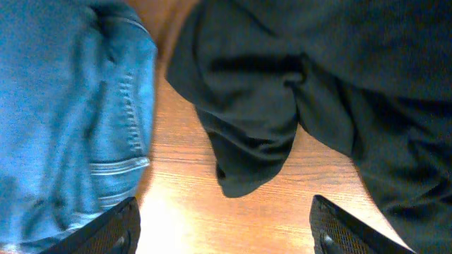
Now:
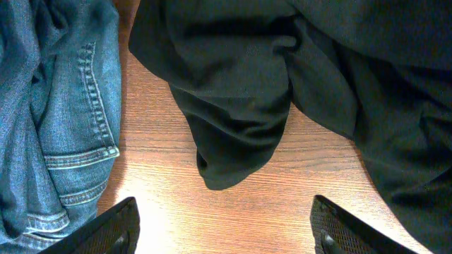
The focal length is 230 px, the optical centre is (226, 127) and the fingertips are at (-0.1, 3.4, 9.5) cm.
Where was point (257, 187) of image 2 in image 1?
[267, 197]
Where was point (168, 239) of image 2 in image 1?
[185, 242]
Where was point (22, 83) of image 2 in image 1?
[83, 104]
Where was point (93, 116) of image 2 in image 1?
[129, 131]
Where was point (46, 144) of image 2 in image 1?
[92, 153]
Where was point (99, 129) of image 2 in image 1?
[133, 142]
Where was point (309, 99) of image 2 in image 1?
[313, 122]
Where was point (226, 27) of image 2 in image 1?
[245, 64]
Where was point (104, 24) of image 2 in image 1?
[144, 56]
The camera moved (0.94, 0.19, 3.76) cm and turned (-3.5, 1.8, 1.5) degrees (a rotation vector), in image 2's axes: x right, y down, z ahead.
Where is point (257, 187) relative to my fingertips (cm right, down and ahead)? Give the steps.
Same point in image 1: (267, 197)
Lens distortion: small
With the camera's turn undone = (267, 197) rotated by (3.5, -1.8, -1.5) degrees = (261, 181)
Shift in y = 181 − 187 = -6 px, too small to triangulate
Depth ≈ 23.3 cm
Right of the camera = (x − centre x) × depth / focal length = (257 − 226) × 23.3 / 230 = 3.1 cm
Down from the camera = (y − centre y) × depth / focal length = (187 − 127) × 23.3 / 230 = 6.1 cm
Offset = (right, down, depth) − fingertips = (3.1, 6.1, 23.3) − (-0.1, 3.4, 9.5) = (3.2, 2.7, 13.8) cm
Between the fingers? no
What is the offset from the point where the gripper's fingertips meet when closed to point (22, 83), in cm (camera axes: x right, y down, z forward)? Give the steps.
Same point in image 1: (83, 104)
Lens distortion: small
With the camera's turn undone = (83, 104) rotated by (3.5, -1.8, -1.5) degrees = (71, 93)
Shift in x = 71 − 22 = 49 px
Pixels from centre = 71 − 226 = -155 px
Depth = (focal length × move right − pixels from centre × move ahead) / shift = (230 × 0.94 − (-155) × 3.76) / 49 = (216.2 − (-582.8)) / 49 = 799 / 49 = 16.3 cm
Right of the camera ≈ -14.6 cm
Down from the camera ≈ -3.2 cm
Offset = (right, down, depth) − fingertips = (-14.6, -3.2, 16.3) − (-0.1, 3.4, 9.5) = (-14.5, -6.6, 6.8) cm
Between the fingers? no
